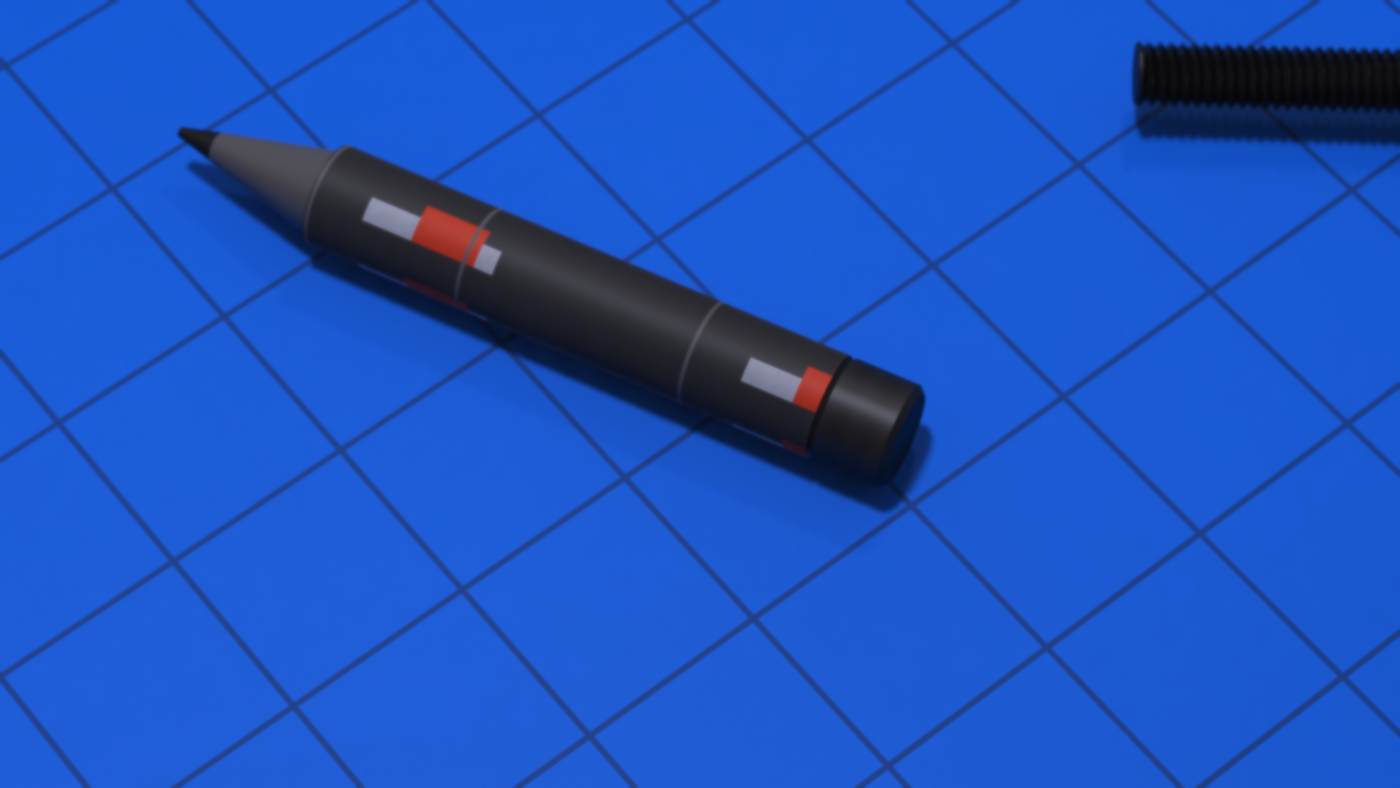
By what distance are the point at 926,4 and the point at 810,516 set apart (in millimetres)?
92

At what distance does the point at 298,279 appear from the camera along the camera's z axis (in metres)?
0.539

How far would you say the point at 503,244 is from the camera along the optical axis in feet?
1.717

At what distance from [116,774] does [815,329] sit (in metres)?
0.120

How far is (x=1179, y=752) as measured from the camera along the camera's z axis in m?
0.500

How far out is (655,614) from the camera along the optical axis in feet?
1.675

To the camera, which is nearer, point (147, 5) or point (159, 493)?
point (159, 493)

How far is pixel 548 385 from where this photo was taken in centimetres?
53.0

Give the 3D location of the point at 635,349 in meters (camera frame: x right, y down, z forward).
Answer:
(-0.009, -0.006, 0.518)

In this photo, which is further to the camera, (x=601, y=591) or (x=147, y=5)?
(x=147, y=5)

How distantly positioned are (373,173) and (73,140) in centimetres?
5.2

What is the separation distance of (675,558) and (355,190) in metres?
0.071

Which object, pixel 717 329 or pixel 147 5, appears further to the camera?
pixel 147 5

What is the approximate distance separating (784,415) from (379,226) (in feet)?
0.214

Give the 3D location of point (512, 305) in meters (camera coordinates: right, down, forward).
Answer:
(-0.027, -0.013, 0.523)

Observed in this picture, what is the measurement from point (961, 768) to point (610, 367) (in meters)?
0.077

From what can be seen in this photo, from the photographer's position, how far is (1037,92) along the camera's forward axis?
557mm

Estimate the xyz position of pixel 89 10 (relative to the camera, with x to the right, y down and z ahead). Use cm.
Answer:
(-9.4, -5.9, 56.4)

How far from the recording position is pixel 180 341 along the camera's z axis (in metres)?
0.533

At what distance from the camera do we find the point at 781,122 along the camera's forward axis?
0.554m

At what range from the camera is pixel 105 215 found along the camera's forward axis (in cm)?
54.4
